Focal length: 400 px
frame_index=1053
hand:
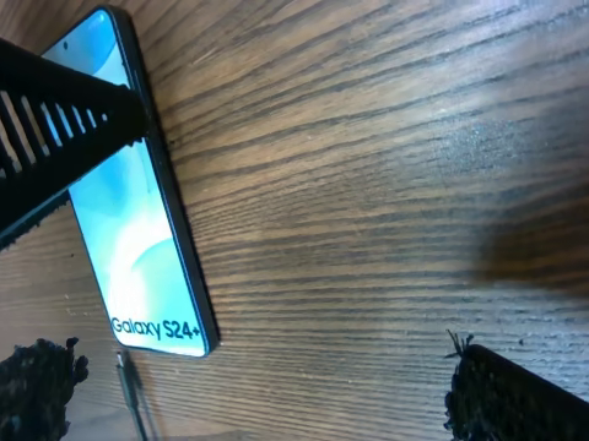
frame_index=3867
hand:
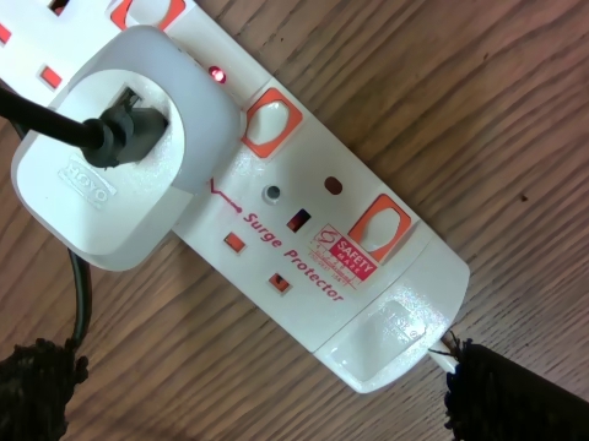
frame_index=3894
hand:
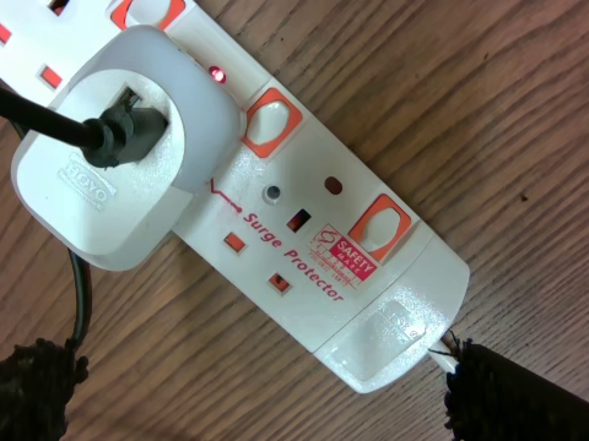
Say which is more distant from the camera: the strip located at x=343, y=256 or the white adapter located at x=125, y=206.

The strip.

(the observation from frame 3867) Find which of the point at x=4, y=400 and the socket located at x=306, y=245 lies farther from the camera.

The socket located at x=306, y=245.

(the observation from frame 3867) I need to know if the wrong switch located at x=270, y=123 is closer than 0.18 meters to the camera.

Yep.

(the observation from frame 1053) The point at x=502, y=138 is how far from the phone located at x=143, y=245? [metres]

0.149 meters.

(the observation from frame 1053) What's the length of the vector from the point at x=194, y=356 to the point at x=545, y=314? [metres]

0.142 meters.

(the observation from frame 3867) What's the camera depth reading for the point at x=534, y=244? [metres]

0.167 meters.

